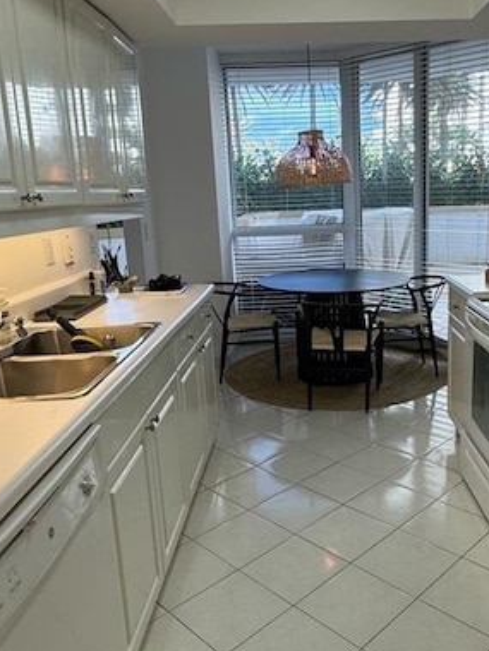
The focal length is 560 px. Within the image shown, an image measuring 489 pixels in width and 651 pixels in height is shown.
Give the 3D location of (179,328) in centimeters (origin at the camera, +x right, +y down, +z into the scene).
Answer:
(-26, 1, 250)

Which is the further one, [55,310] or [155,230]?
[155,230]

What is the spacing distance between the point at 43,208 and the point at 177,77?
9.72ft

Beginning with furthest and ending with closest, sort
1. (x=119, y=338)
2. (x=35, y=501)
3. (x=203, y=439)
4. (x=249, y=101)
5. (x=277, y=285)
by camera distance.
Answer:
(x=249, y=101) → (x=277, y=285) → (x=203, y=439) → (x=119, y=338) → (x=35, y=501)

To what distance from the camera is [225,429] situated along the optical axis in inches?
145

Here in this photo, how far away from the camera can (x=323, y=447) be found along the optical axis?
10.9ft

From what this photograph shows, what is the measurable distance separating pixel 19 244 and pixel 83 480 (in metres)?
1.57

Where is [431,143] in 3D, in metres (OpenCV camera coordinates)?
(1.60, -1.55, 4.55)

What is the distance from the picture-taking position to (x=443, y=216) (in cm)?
457

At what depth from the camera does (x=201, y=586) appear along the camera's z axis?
222 cm

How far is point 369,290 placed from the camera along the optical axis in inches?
154

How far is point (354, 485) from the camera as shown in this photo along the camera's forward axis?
2.84 meters

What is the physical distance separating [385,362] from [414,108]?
2.19m

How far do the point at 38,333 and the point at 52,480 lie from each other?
1.16 metres

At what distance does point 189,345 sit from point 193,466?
1.88 ft

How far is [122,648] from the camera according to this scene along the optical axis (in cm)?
166

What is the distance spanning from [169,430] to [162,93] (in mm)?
3342

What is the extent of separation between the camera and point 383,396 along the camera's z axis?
4.05 meters

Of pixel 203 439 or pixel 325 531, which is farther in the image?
pixel 203 439

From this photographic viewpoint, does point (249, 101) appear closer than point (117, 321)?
No

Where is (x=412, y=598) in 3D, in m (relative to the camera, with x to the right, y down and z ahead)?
(0.63, 1.01, 2.01)

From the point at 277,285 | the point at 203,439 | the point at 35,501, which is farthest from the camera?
the point at 277,285

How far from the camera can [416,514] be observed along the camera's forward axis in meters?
2.53
